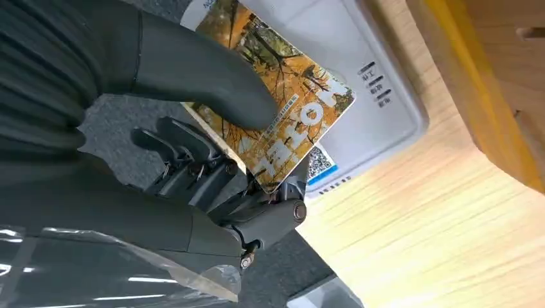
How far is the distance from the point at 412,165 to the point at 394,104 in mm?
54

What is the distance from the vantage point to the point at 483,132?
136 mm

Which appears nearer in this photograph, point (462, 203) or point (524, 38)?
point (524, 38)

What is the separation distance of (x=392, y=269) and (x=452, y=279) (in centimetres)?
4.9

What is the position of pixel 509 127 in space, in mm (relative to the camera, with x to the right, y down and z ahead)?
(93, -11, 108)

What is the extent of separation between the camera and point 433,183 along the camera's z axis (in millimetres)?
188

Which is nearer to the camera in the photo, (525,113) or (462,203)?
(525,113)

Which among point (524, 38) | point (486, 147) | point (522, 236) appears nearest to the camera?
point (524, 38)

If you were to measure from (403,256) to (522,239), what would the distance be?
3.30 inches

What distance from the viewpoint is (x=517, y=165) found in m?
0.12

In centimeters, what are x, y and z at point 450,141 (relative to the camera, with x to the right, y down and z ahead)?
(11.2, -0.9, 17.4)

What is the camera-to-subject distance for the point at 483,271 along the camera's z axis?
0.710 ft

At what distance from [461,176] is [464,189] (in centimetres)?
1.2

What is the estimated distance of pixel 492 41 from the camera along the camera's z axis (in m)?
0.09

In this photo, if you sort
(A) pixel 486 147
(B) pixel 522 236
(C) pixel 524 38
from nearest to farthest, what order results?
(C) pixel 524 38
(A) pixel 486 147
(B) pixel 522 236

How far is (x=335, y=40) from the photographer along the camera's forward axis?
14.1cm

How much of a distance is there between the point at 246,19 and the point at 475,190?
184 mm

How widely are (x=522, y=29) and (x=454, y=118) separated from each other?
0.10m

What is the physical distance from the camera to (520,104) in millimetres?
92

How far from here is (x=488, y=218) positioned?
0.646 ft

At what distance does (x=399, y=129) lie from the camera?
15.7 cm

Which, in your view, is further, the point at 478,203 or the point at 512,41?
the point at 478,203

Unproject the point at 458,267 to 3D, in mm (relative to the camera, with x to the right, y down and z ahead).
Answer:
(147, 89, 217)
